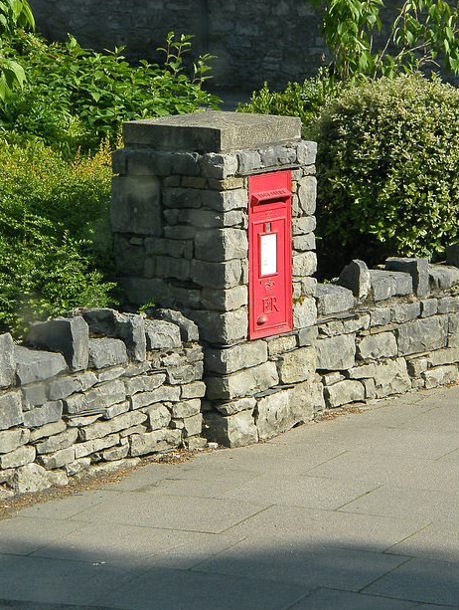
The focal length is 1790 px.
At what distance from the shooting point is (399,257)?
56.3 feet

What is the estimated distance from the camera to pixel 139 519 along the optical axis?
10539 millimetres

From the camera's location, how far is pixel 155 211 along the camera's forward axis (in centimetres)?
1313

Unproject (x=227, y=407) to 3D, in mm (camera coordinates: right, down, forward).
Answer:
(-18, 754, 13172)

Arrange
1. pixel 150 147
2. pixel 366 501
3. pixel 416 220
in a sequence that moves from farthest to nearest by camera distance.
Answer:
pixel 416 220 > pixel 150 147 > pixel 366 501

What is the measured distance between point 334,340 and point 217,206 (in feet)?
9.08

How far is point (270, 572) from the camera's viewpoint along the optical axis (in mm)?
8969

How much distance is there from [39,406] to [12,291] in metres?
1.88

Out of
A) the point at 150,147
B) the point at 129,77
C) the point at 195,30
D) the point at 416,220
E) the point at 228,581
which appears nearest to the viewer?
the point at 228,581

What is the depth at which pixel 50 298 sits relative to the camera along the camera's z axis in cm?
1294

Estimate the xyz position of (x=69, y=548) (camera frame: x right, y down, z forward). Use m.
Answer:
(-0.87, 1.32, 9.68)

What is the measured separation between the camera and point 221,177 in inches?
488

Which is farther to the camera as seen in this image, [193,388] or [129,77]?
[129,77]

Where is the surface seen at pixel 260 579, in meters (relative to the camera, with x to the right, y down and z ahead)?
(0.15, 1.35, 8.78)

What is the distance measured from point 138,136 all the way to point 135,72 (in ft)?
23.6

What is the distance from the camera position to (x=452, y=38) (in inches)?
788

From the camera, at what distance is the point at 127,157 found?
1320 centimetres

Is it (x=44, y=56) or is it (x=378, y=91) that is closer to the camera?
(x=378, y=91)

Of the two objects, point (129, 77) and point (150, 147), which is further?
point (129, 77)

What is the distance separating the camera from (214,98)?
781 inches

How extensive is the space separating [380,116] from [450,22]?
3.55 meters

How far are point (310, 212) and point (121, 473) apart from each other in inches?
116

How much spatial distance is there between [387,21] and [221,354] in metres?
18.2
